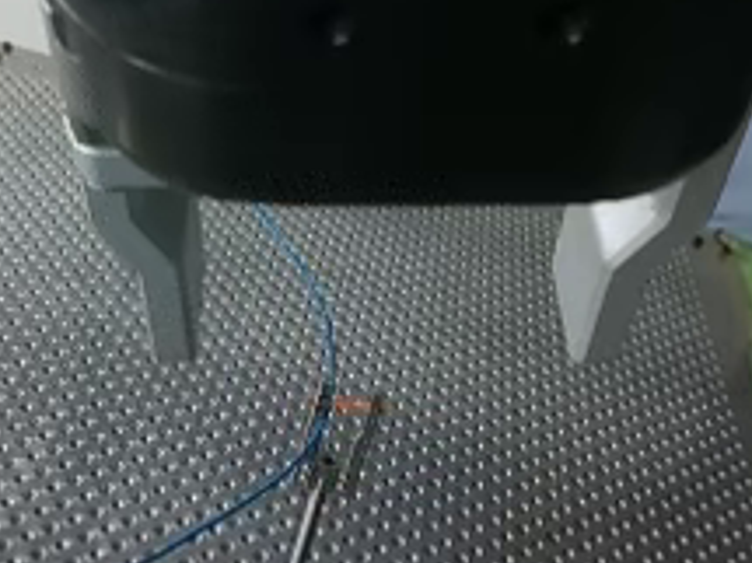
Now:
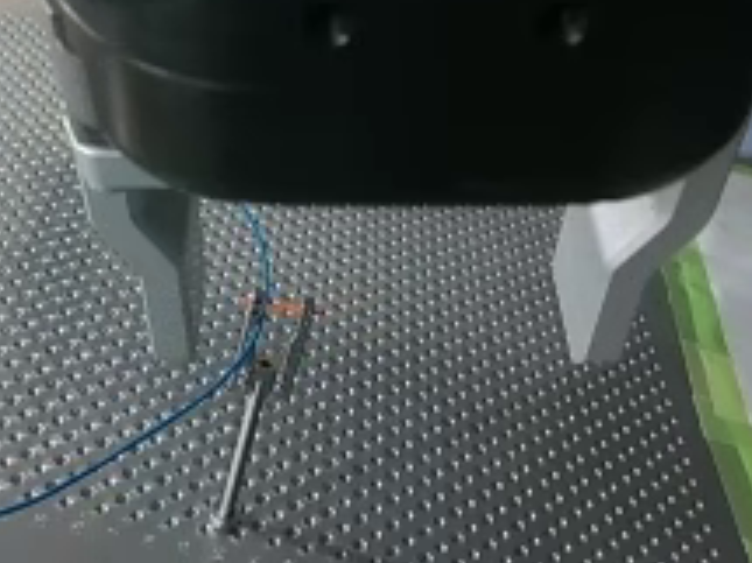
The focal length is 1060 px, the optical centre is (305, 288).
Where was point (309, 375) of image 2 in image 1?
[377, 470]
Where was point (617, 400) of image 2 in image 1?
[704, 515]
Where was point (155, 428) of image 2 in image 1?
[216, 518]
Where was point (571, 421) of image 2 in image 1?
[655, 536]
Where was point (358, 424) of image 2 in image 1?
[426, 526]
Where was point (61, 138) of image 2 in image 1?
hidden
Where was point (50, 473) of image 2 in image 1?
[106, 560]
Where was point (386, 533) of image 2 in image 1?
out of view
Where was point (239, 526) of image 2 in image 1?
out of view
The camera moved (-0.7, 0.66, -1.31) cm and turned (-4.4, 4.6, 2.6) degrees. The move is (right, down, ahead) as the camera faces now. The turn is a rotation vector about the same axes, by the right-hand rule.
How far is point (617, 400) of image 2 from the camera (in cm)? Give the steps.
In image 1: (704, 515)
Lens distortion: small
Corrected for the turn = (704, 515) rotated by (4.4, -4.6, -2.6) degrees = (613, 411)
Disparity in y = 411 - 400 = 11 px
Pixels from centre = 411 - 288 = 123 px
Depth = (focal length * move down - pixels from centre * move ahead) / disparity = (1060 * 0.66 - 123 * (-1.31)) / 11 = (699.6 - (-161.13)) / 11 = 860.73 / 11 = 78.2 cm
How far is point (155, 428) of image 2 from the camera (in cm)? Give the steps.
In image 1: (216, 518)
Lens distortion: small
Corrected for the turn = (216, 518) rotated by (4.4, -4.6, -2.6) degrees = (140, 441)
Disparity in x = 140 - 155 = -15 px
Pixels from centre = 140 - 305 = -165 px
Depth = (focal length * move right - pixels from centre * move ahead) / disparity = (1060 * (-0.7) - (-165) * (-1.31)) / (-15) = (-742 - 216.15) / (-15) = -958.15 / (-15) = 63.9 cm
